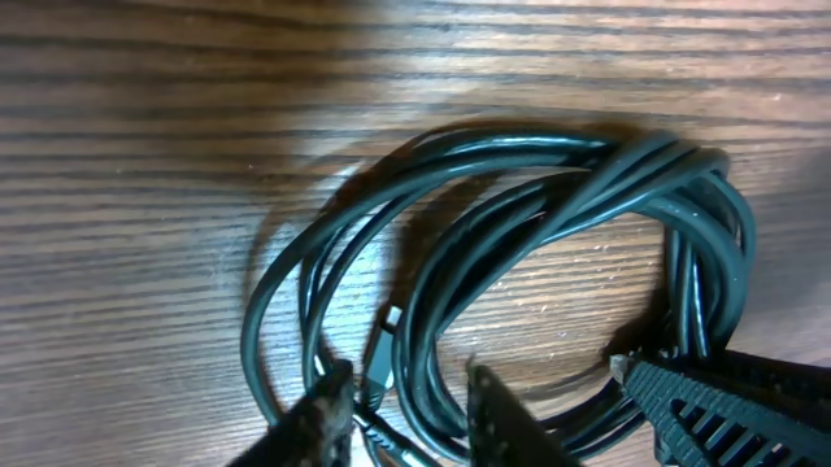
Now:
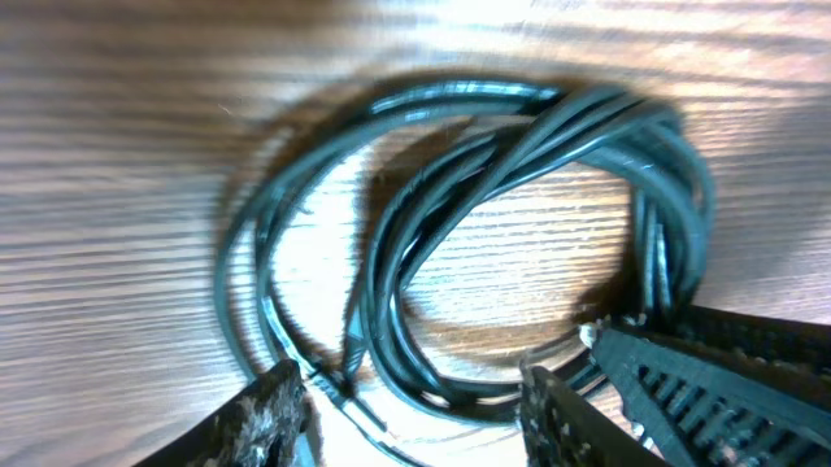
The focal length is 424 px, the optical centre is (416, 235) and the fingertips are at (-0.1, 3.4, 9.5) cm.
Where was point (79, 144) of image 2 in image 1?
[99, 205]
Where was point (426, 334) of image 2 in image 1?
[447, 374]
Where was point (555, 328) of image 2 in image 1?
[577, 364]
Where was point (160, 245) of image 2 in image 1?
[180, 299]
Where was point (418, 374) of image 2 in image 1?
[448, 418]
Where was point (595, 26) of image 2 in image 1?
[630, 75]
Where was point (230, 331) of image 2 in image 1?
[256, 378]
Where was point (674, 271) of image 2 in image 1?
[709, 312]
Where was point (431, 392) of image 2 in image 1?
[459, 437]
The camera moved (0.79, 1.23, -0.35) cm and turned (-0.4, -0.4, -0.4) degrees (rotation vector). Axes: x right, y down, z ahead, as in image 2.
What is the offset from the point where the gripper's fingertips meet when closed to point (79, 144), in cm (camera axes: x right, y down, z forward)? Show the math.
Same point in image 1: (99, 205)
Lens distortion: small
Corrected for the turn = (99, 205) rotated by (0.4, 0.4, 0.4) degrees = (104, 200)
Parallax in y = 200 − 144 = 56 px
Pixels from centre = 200 − 235 = -35 px
Depth = (focal length × move down − pixels from centre × move ahead) ÷ parallax = (424 × 1.23 − (-35) × (-0.35)) ÷ 56 = (521.52 − 12.25) ÷ 56 = 509.27 ÷ 56 = 9.1 cm
Right of the camera ≈ -7.4 cm
Down from the camera ≈ -2.0 cm
Offset = (right, down, depth) − fingertips = (-7.4, -2.0, 9.1) − (-0.1, 3.4, 9.5) = (-7.3, -5.4, -0.4) cm
If I closed now, would that point be between the fingertips? no
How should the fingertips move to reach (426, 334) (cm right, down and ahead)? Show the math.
Same point in image 1: (447, 374)
Lens distortion: small
Corrected for the turn = (447, 374) rotated by (0.4, 0.4, 0.4) degrees = (449, 371)
Parallax in y = 371 − 334 = 37 px
Pixels from centre = 371 − 235 = 136 px
Depth = (focal length × move down − pixels from centre × move ahead) ÷ parallax = (424 × 1.23 − 136 × (-0.35)) ÷ 37 = (521.52 − (-47.6)) ÷ 37 = 569.12 ÷ 37 = 15.4 cm
Right of the camera = (x − centre x) × depth ÷ focal length = (426 − 416) × 15.4 ÷ 424 = 0.4 cm
Down from the camera = (y − centre y) × depth ÷ focal length = (334 − 235) × 15.4 ÷ 424 = 3.6 cm
Offset = (right, down, depth) − fingertips = (0.4, 3.6, 15.4) − (-0.1, 3.4, 9.5) = (0.5, 0.2, 5.9) cm
If I closed now, would that point be between the fingertips? no
